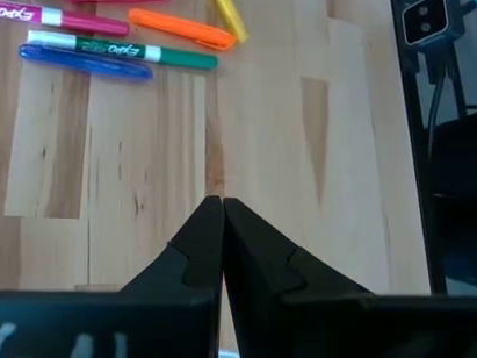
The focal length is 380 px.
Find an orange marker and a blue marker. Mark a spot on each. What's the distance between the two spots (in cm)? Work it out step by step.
Orange marker: pixel (211, 37), depth ≈ 29.9 cm
Blue marker: pixel (95, 65), depth ≈ 25.7 cm
Gap in the image plane ≈ 8.7 cm
Depth gap = 29.9 - 25.7 = 4.2 cm
Total distance = sqrt(gap in the image plane^2 + depth gap^2) = sqrt(8.7^2 + 4.2^2) = 9.7 cm
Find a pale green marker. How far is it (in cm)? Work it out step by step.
Position in the image: (118, 49)
Opposite edges: (28, 35), (217, 63)
Span in pixels = sqrt((217 - 28)^2 + (63 - 35)^2) = 191 px
True span ≈ 13.7 cm
Depth = focal length * true span / span in pixels = 380 * 13.7 / 191 = 27.3 cm
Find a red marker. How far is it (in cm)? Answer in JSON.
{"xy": [19, 11], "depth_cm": 24.5}
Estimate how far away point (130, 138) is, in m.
0.26
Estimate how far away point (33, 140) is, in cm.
23.7
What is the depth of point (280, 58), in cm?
33.2
